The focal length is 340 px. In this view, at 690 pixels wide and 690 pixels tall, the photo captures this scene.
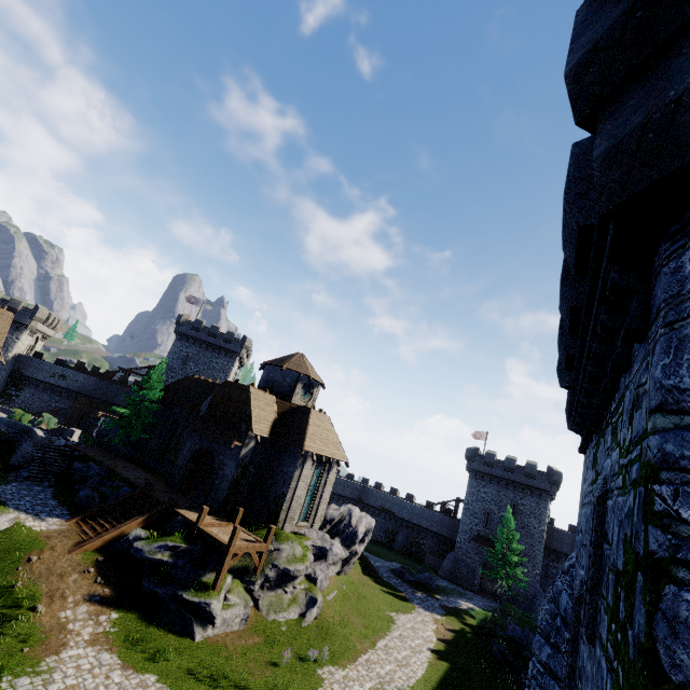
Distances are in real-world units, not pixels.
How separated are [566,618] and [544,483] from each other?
42790 mm

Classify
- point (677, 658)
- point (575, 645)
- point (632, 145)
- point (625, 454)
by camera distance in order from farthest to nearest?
point (575, 645), point (625, 454), point (632, 145), point (677, 658)

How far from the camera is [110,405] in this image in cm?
5097

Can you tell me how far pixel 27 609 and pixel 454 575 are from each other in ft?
147

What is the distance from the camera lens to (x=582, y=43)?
12.8 ft

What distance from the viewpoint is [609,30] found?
11.6 feet

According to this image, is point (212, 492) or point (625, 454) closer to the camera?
point (625, 454)

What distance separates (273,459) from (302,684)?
13068mm

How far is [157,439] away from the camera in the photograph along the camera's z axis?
3397 centimetres

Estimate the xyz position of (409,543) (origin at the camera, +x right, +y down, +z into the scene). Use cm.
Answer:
(974, 3020, 5238)

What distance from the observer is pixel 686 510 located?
2328 mm

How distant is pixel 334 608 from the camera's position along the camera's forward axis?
23594mm

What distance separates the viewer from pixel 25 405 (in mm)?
47656

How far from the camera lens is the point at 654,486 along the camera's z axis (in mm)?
2639

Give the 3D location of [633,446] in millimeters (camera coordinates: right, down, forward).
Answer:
(2968, 1049, 3551)

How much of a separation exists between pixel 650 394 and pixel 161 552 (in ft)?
74.5

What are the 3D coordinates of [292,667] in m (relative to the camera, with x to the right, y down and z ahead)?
(-2.61, 16.14, 17.25)

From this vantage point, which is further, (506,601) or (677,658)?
(506,601)

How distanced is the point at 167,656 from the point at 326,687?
25.0ft

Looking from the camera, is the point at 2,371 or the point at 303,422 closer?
the point at 303,422

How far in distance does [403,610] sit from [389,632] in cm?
583

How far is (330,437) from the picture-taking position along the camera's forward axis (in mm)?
29641

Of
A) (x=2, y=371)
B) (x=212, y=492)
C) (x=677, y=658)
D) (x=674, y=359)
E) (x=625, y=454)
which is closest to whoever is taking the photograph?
(x=677, y=658)
